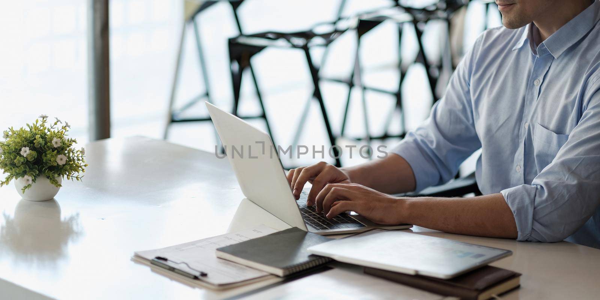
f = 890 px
How far off is the laptop at pixel (274, 179) from the shirt cuff at pixel (417, 162)? Report lengths in feet.
1.7 feet.
Figure out the length of the laptop. Report lengths in feet.
1.2 feet.
Estimate the camera's range to the laptop. Report lengths in feet.
4.5 feet.
